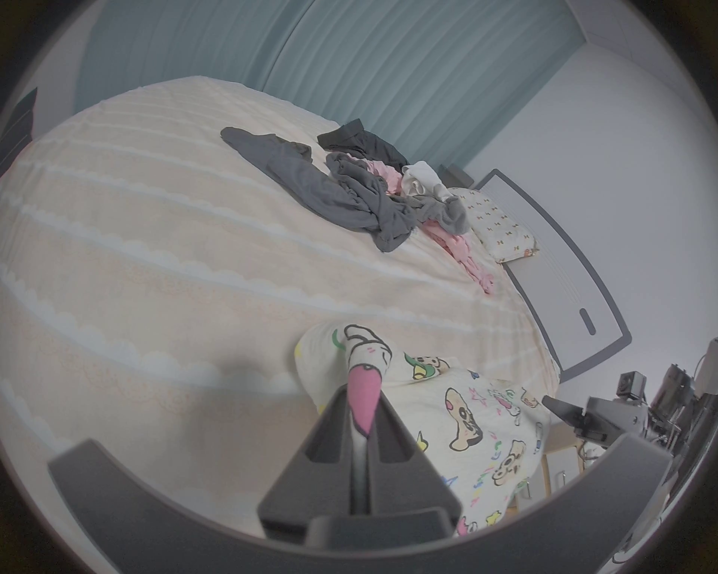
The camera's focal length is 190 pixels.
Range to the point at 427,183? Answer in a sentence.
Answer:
Measured from the camera, the point at 427,183 is 44 centimetres away.
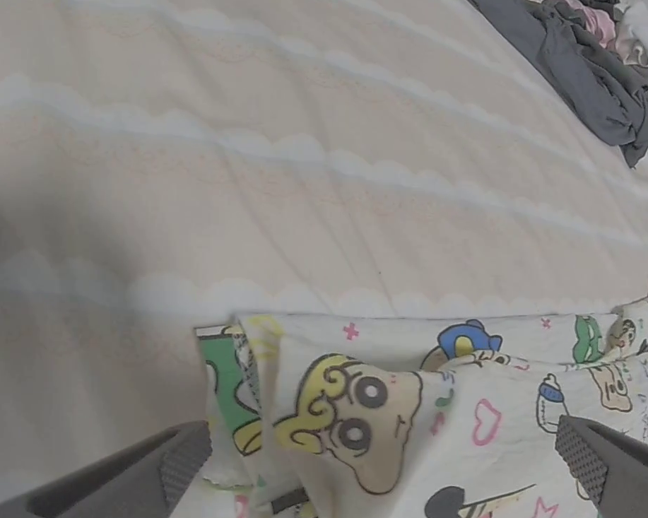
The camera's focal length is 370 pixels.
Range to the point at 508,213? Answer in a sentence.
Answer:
Measured from the camera, the point at 508,213 is 23 centimetres away.
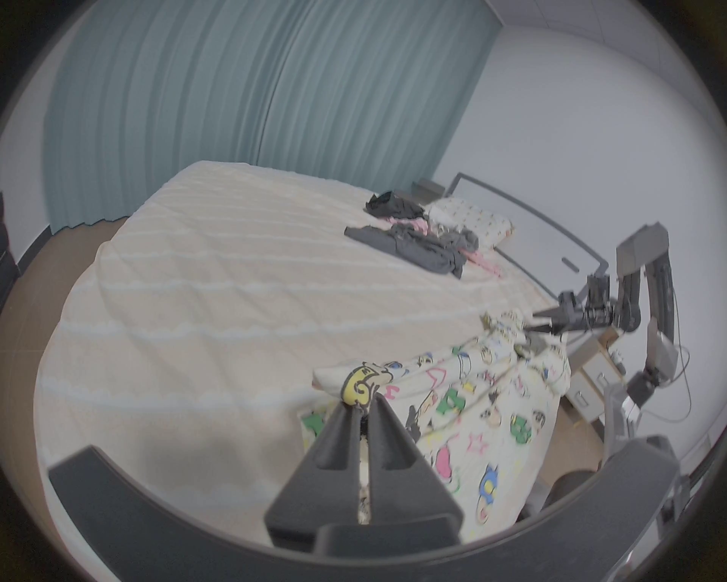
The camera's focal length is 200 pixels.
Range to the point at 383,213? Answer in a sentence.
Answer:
Measured from the camera, the point at 383,213 is 71 centimetres away.
